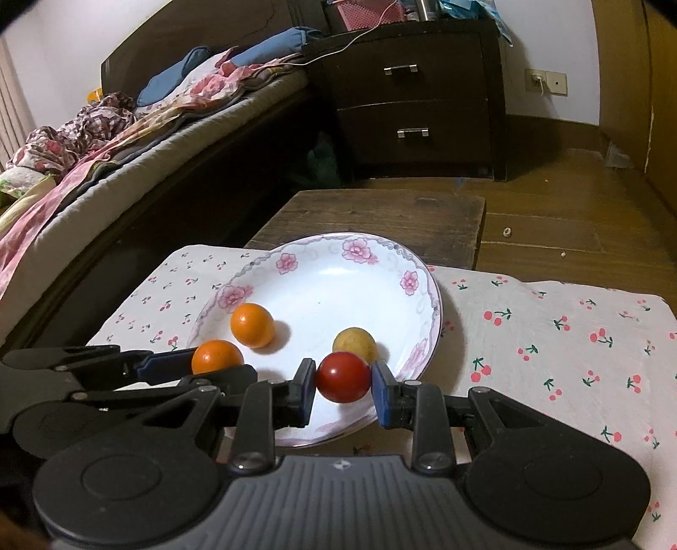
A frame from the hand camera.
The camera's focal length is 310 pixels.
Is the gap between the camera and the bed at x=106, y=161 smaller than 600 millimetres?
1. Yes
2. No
1
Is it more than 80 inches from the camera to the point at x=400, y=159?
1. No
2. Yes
1
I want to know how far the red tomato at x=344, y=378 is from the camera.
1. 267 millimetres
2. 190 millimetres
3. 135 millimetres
3
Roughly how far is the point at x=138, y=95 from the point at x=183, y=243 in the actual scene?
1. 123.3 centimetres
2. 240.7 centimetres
1
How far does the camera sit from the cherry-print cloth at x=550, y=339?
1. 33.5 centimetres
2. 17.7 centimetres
2
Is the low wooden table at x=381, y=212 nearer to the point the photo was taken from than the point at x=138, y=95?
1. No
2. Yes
2
